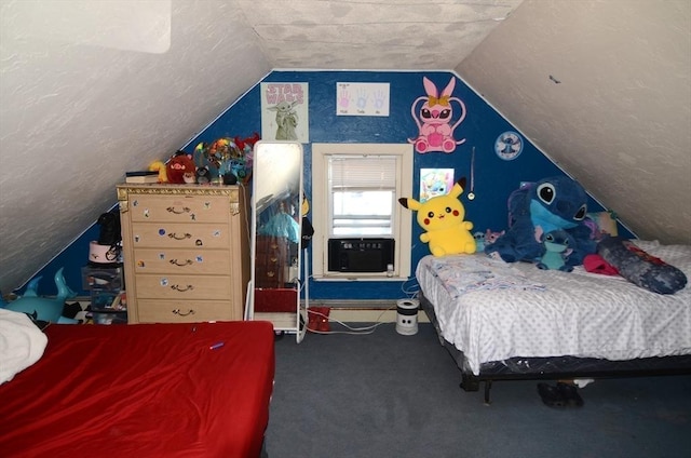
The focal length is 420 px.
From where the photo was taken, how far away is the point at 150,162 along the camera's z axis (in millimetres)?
3223

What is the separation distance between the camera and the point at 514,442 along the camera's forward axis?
7.17 ft

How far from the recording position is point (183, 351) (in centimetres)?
182

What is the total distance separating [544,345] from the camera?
2.38 metres

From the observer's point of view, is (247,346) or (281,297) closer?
(247,346)

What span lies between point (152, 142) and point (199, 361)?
1782 millimetres

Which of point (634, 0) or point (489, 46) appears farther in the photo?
point (489, 46)

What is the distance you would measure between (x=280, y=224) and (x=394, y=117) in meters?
1.35

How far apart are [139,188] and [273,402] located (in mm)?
1736

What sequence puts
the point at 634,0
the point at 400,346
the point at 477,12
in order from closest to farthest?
1. the point at 634,0
2. the point at 477,12
3. the point at 400,346

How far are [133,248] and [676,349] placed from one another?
3580 millimetres

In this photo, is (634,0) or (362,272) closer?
(634,0)

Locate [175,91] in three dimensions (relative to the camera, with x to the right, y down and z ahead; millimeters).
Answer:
(-980, -793, 2420)

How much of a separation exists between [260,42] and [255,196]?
3.67ft

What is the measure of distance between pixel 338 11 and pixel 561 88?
4.59ft

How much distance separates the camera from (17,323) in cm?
177

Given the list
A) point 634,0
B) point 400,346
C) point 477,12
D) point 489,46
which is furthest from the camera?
point 400,346

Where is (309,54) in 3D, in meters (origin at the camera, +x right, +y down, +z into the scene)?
(-0.26, -1.26, 3.04)

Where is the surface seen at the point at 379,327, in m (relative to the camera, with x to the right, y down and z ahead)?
(0.30, 0.86, 3.67)

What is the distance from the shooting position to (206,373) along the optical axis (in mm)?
1647

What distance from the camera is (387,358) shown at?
309 centimetres

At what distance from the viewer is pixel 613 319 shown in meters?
2.41

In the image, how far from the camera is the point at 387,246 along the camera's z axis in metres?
3.75
